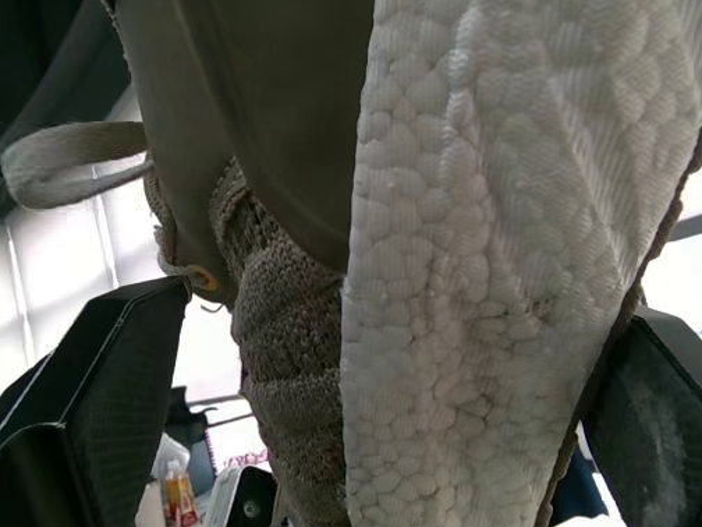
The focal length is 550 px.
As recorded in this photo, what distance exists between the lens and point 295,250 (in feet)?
0.288

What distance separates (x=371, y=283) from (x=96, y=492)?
42 mm

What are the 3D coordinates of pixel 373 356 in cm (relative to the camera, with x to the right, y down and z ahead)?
(0.3, 1.2, 7.2)

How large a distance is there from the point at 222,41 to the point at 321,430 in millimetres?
65

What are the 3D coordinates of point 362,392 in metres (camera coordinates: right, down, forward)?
(0.002, 0.018, 0.074)

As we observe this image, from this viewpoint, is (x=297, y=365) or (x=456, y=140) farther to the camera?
(x=297, y=365)

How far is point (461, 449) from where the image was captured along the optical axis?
83 millimetres

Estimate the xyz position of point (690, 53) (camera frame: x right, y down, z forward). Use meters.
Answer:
(0.041, -0.026, 0.068)

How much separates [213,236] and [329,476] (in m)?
0.049

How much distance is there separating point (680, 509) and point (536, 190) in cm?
4.4

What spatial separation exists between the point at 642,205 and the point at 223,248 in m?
0.069

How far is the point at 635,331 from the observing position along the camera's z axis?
0.250ft

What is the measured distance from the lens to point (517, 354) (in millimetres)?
78

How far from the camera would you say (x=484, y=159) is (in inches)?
2.58

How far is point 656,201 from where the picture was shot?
73 mm

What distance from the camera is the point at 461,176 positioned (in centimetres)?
6.5

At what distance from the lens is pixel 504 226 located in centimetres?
6.9

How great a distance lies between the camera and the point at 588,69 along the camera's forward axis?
64mm

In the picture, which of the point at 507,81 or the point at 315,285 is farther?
the point at 315,285

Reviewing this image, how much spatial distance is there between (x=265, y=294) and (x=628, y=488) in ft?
0.202
